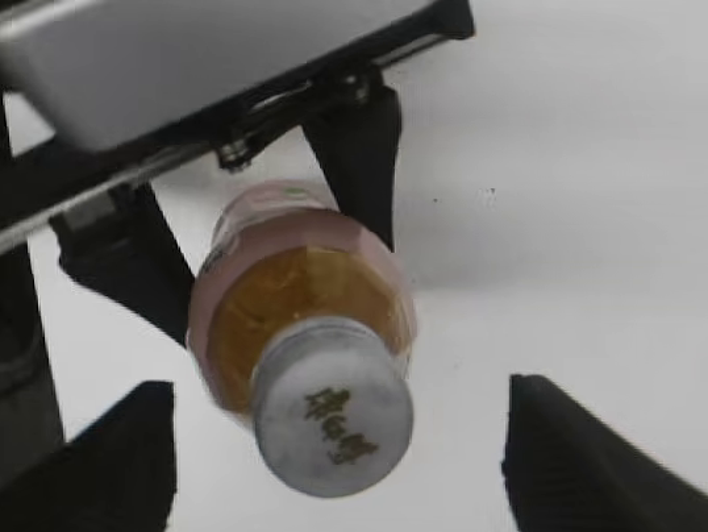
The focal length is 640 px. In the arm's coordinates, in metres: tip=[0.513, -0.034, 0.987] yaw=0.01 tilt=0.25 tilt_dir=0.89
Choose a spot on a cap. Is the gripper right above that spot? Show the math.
Cap: pixel (333, 407)
Where the gripper would land: (345, 427)
Error right in the image ≈ -0.003 m
Error up in the image ≈ 0.007 m
Image right, in the arm's axes = (cos(yaw), sin(yaw)) = (cos(0.01), sin(0.01)) = (1.000, 0.010)
Image up, in the arm's axes = (-sin(yaw), cos(yaw)) = (-0.010, 1.000)
Move = error right × image right + error up × image up = -0.003 × (1.000, 0.010) + 0.007 × (-0.010, 1.000) = (-0.003, 0.007) m
Goal = tip + move = (0.513, -0.034) + (-0.003, 0.007) = (0.510, -0.027) m
Distance to move = √((-0.003)² + 0.007²) = 0.008 m
Lined up (within 0.02 m)? 0.008 < 0.02, so yes
